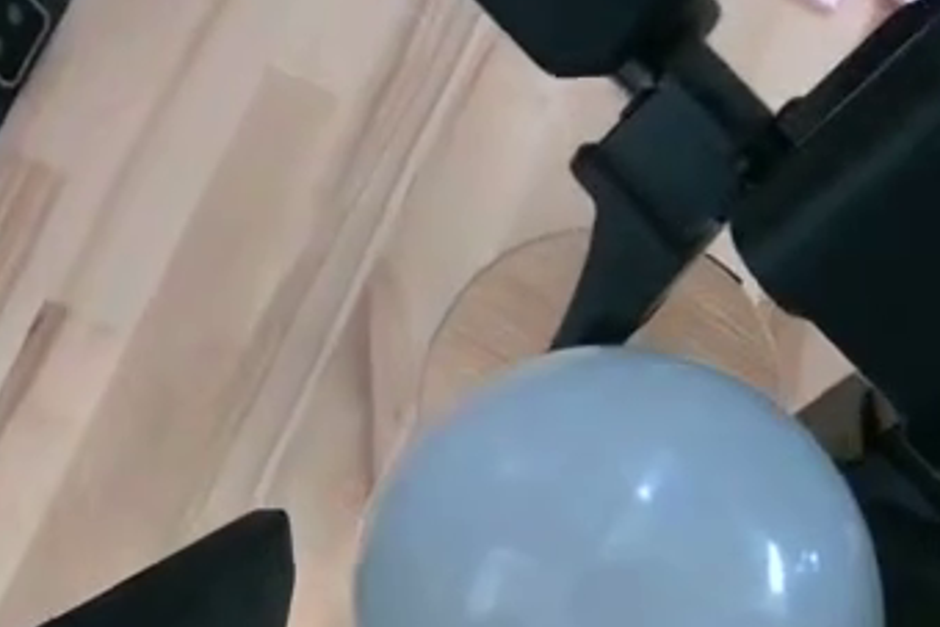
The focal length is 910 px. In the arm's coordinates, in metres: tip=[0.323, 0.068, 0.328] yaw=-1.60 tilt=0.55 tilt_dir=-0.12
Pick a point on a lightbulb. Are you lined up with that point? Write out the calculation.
Lightbulb: pixel (615, 611)
Going straight down, the gripper lands at: (595, 550)
Error right in the picture ≈ -0.001 m
Error up in the picture ≈ -0.006 m
Picture right, in the arm's axes = (cos(yaw), sin(yaw)) = (cos(-1.60), sin(-1.60)) = (-0.029, -1.000)
Picture up, in the arm's axes = (-sin(yaw), cos(yaw)) = (1.000, -0.029)
Move = error right × picture right + error up × picture up = -0.001 × (-0.029, -1.000) + (-0.006) × (1.000, -0.029) = (-0.006, 0.001) m
Goal = tip + move = (0.323, 0.068) + (-0.006, 0.001) = (0.317, 0.069) m
Length of the move = √((-0.006)² + 0.001²) = 0.006 m
Lined up (within 0.02 m)? 0.006 < 0.02, so yes
